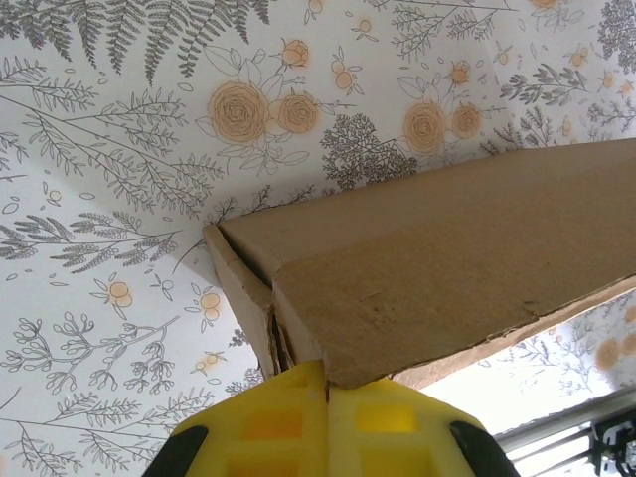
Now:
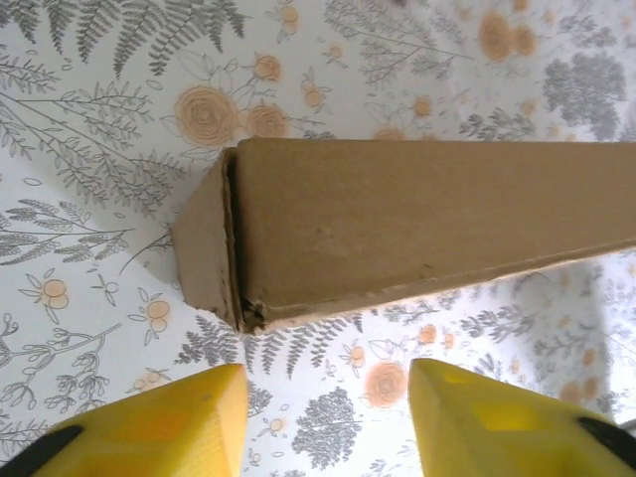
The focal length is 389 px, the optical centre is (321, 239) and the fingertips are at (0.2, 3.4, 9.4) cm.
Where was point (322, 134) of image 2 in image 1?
[354, 117]
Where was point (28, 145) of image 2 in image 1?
[79, 162]
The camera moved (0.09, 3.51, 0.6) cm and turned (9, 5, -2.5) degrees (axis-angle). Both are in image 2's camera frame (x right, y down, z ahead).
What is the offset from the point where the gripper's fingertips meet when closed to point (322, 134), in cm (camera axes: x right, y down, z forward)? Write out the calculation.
Match in image 1: (354, 117)
Lens distortion: small
Corrected for the turn = (354, 117) rotated by (-9, -5, 2.5) degrees = (323, 183)
Parallax in y = 183 − 134 = 49 px
Pixels from centre = 183 − 239 = -56 px
Depth = (focal length × move down − pixels from centre × move ahead) ÷ parallax = (389 × 3.51 − (-56) × 0.6) ÷ 49 = (1365.39 − (-33.6)) ÷ 49 = 1398.99 ÷ 49 = 28.6 cm
Right of the camera = (x − centre x) × depth ÷ focal length = (322 − 321) × 28.6 ÷ 389 = 0.1 cm
Down from the camera = (y − centre y) × depth ÷ focal length = (134 − 239) × 28.6 ÷ 389 = -7.7 cm
From the fingertips = (right, down, depth) − fingertips = (0.1, -7.7, 28.6) − (0.2, 3.4, 9.4) = (-0.1, -11.1, 19.2) cm
Would closing now pinch that exact spot? no
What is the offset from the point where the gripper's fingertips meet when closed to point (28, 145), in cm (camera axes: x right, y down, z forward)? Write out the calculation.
Match in image 1: (79, 162)
Lens distortion: small
Corrected for the turn = (79, 162) rotated by (-9, -5, 2.5) degrees = (37, 210)
Parallax in y = 210 − 145 = 65 px
Pixels from centre = 210 − 239 = -29 px
Depth = (focal length × move down − pixels from centre × move ahead) ÷ parallax = (389 × 3.51 − (-29) × 0.6) ÷ 65 = (1365.39 − (-17.4)) ÷ 65 = 1382.79 ÷ 65 = 21.3 cm
Right of the camera ≈ -16.3 cm
Down from the camera ≈ -5.2 cm
From the fingertips = (right, down, depth) − fingertips = (-16.3, -5.2, 21.3) − (0.2, 3.4, 9.4) = (-16.5, -8.6, 11.9) cm
Would closing now pinch that exact spot? no
